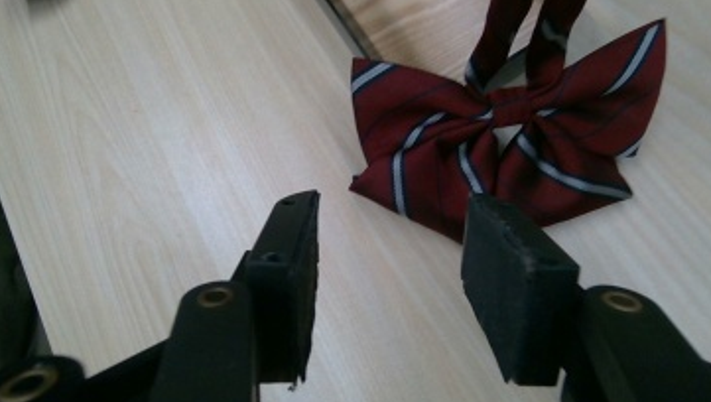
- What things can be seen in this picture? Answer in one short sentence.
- A dark red bow tie with pale and navy stripes, a black two-fingered gripper and a light wood-grain surface can be seen.
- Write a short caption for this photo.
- A robot gripper reaches toward a striped bow tie on a pale wooden surface.
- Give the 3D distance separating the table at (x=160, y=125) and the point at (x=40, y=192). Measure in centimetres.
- 8.6 centimetres.
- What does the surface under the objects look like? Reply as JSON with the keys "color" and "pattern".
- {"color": "light beige", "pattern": "wood grain"}
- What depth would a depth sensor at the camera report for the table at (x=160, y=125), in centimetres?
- 24.8 centimetres.
